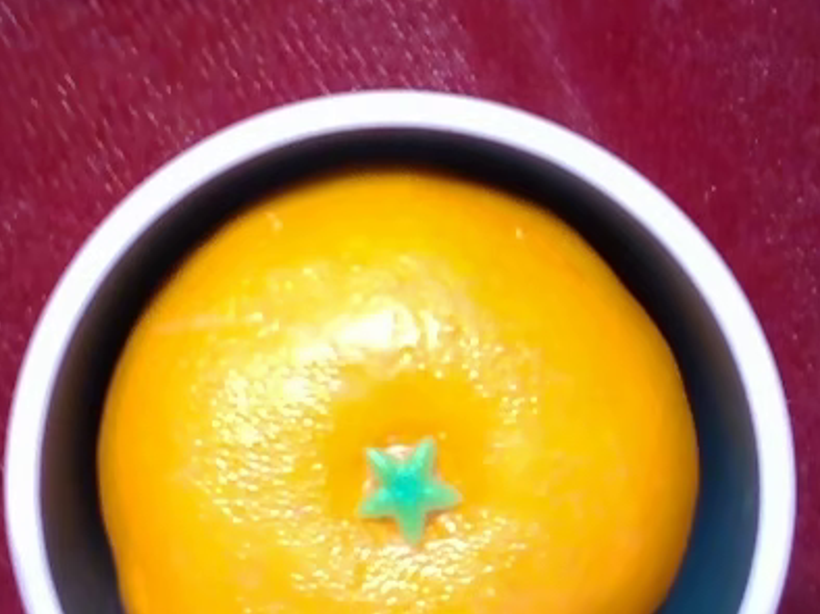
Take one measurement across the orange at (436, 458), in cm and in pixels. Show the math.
True span ~ 7.0 cm
Opposite edges: (98, 458), (696, 458)
Span in the image = 696 - 98 = 598 px
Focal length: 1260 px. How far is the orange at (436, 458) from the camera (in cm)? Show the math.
Depth = focal length * true span / span in the image = 1260 * 7.0 / 598 = 14.7 cm
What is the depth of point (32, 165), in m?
0.20
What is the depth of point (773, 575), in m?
0.14
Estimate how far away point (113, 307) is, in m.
0.15
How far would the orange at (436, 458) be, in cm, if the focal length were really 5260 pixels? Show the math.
Depth = focal length * true span / span in the image = 5260 * 7.0 / 598 = 61.6 cm
